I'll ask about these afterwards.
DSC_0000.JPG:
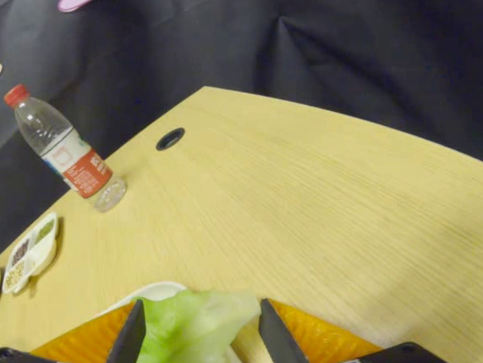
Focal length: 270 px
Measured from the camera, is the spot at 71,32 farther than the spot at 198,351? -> yep
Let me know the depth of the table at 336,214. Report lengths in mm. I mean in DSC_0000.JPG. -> 200
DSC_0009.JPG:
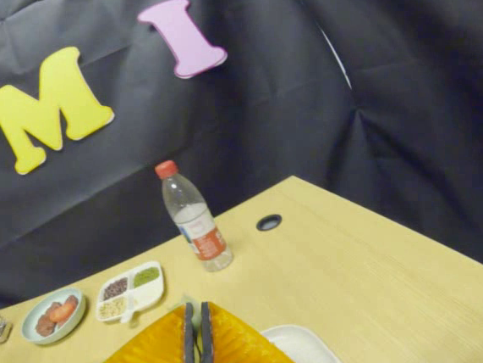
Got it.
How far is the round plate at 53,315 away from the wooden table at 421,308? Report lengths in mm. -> 681
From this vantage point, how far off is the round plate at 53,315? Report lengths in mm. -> 424
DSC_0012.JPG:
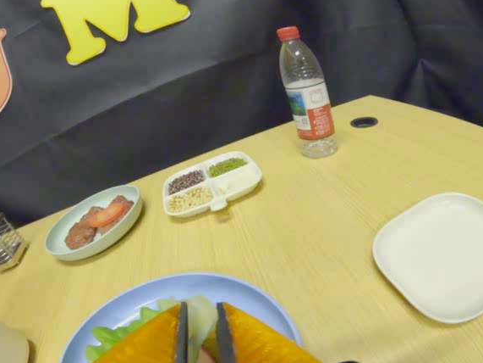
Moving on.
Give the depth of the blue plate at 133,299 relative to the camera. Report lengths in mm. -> 223
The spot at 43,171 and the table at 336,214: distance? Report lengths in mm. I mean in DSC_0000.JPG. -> 701
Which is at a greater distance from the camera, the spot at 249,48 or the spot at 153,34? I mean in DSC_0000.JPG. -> spot at 249,48
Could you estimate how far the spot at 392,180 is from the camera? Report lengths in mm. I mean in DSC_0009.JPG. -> 895
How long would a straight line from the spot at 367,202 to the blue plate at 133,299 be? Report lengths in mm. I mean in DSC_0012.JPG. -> 281
